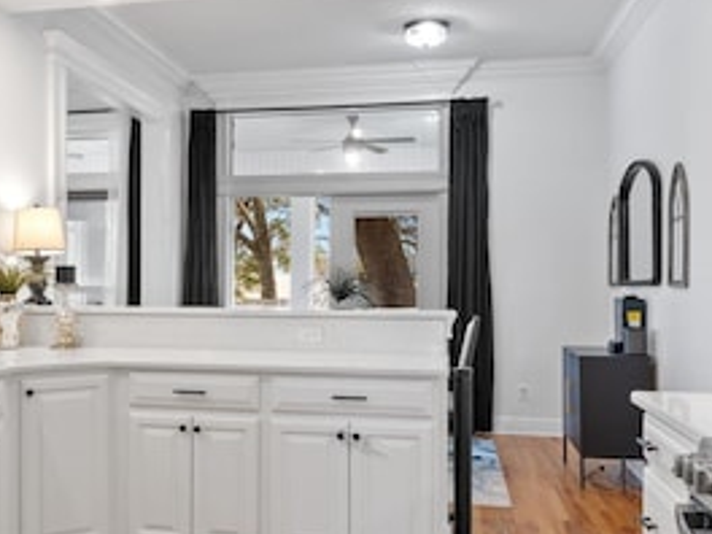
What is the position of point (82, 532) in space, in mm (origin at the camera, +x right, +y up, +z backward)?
(-1124, -1089, -3283)

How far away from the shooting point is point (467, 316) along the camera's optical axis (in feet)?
22.8

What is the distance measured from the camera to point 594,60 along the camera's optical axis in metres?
6.87

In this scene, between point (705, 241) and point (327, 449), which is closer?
point (327, 449)

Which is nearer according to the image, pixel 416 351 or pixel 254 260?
pixel 416 351

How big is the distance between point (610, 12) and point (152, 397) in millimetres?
4136

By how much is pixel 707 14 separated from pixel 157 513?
353cm

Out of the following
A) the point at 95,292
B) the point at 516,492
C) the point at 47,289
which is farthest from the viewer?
the point at 95,292

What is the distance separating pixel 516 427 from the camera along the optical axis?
6.96 meters

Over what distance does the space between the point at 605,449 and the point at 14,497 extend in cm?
339

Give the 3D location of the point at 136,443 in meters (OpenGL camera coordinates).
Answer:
(-0.91, -0.73, -3.36)

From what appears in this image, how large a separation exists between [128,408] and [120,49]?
330 centimetres

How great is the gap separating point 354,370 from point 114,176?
4.30 m

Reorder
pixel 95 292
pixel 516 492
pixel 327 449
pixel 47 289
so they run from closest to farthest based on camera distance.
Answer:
pixel 327 449 → pixel 47 289 → pixel 516 492 → pixel 95 292

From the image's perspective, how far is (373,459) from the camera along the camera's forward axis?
10.6ft

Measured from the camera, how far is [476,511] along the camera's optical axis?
15.0ft

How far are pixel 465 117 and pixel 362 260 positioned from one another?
145 centimetres

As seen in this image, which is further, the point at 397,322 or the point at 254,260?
the point at 254,260

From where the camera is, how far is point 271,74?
709cm

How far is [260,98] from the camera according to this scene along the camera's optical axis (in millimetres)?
7202

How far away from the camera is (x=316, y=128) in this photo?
24.1ft

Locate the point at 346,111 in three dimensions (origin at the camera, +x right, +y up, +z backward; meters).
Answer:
(-0.11, 1.32, -7.26)

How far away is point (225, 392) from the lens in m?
3.31
